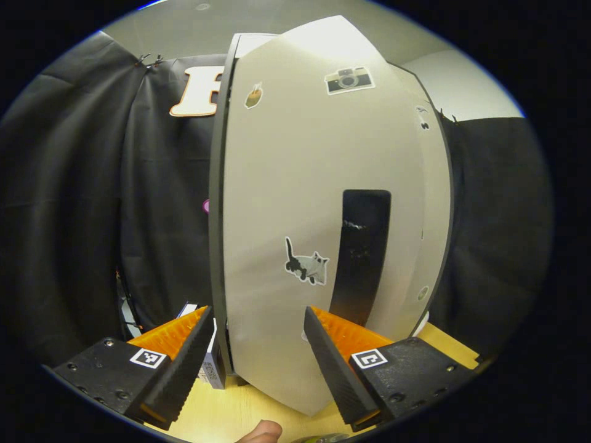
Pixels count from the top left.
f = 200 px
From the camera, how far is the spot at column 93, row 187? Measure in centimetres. 32.9 cm
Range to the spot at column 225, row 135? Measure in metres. 0.260 m
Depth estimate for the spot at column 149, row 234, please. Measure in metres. 0.536 m
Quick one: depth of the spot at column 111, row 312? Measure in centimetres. 35.5 cm
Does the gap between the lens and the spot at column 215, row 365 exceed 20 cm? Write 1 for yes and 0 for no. 1
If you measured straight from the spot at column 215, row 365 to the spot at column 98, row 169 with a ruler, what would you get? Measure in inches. 27.5 in
